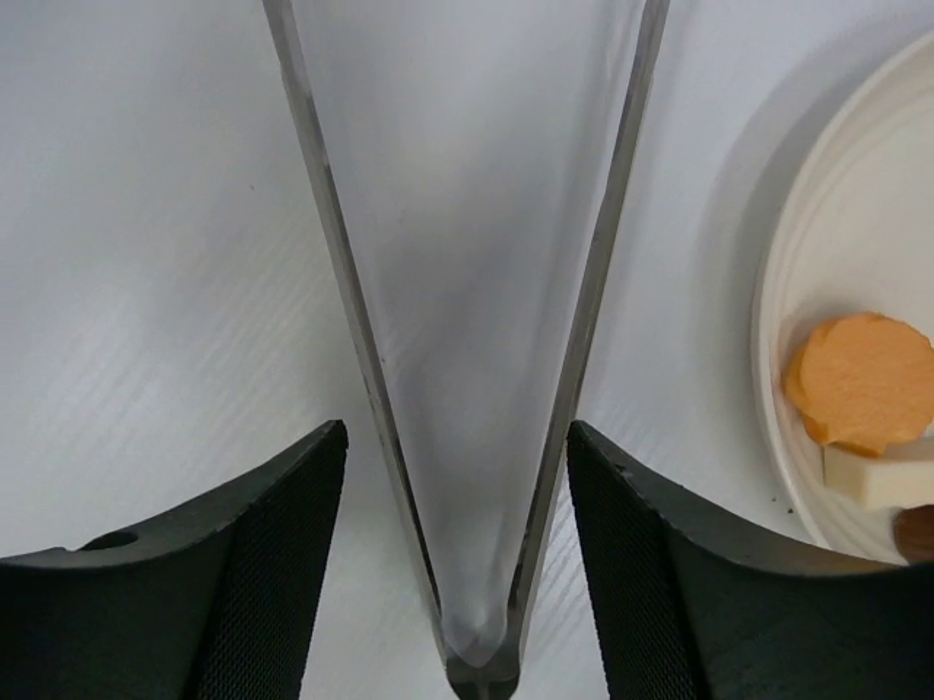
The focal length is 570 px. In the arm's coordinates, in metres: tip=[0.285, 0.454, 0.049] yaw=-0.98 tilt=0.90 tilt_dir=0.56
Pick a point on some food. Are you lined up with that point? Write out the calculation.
Food: pixel (857, 382)
Spot straight below the gripper: (450, 422)
Gap right in the picture ≈ 0.117 m
Gap up in the picture ≈ 0.013 m
Picture right, in the arm's axes = (cos(yaw), sin(yaw)) = (cos(-0.98), sin(-0.98)) = (0.557, -0.830)
Picture up, in the arm's axes = (-sin(yaw), cos(yaw)) = (0.830, 0.557)
Move = gap right × picture right + gap up × picture up = 0.117 × (0.557, -0.830) + 0.013 × (0.830, 0.557) = (0.076, -0.090) m
Goal = tip + move = (0.285, 0.454) + (0.076, -0.090) = (0.361, 0.364) m
Distance to move = √(0.076² + (-0.090)²) = 0.118 m
Lined up (within 0.02 m)? 0.118 ≥ 0.02, so no
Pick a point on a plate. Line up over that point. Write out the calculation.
Plate: pixel (851, 248)
Spot straight below the gripper: (450, 422)
Gap right in the picture ≈ 0.125 m
Gap up in the picture ≈ 0.055 m
Picture right, in the arm's axes = (cos(yaw), sin(yaw)) = (cos(-0.98), sin(-0.98)) = (0.557, -0.830)
Picture up, in the arm's axes = (-sin(yaw), cos(yaw)) = (0.830, 0.557)
Move = gap right × picture right + gap up × picture up = 0.125 × (0.557, -0.830) + 0.055 × (0.830, 0.557) = (0.115, -0.073) m
Goal = tip + move = (0.285, 0.454) + (0.115, -0.073) = (0.400, 0.381) m
Distance to move = √(0.115² + (-0.073)²) = 0.136 m
Lined up before moving (within 0.02 m)? 0.136 ≥ 0.02, so no
